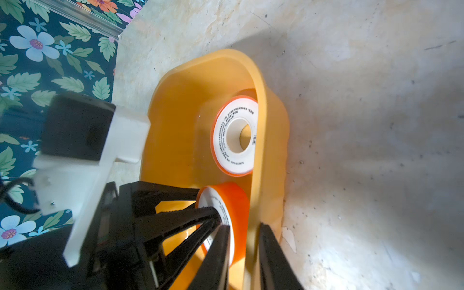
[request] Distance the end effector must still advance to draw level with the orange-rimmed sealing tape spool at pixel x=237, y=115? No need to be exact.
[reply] 8 cm.
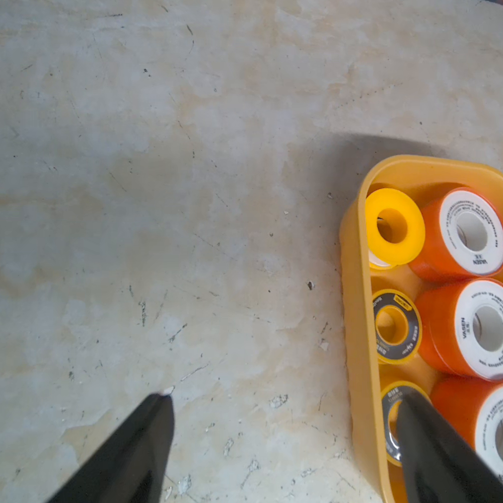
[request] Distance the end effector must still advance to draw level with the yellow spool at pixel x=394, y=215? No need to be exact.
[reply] 18 cm.
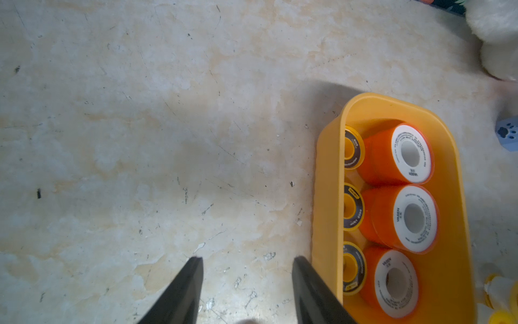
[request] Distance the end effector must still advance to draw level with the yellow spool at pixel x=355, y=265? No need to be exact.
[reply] 7 cm.
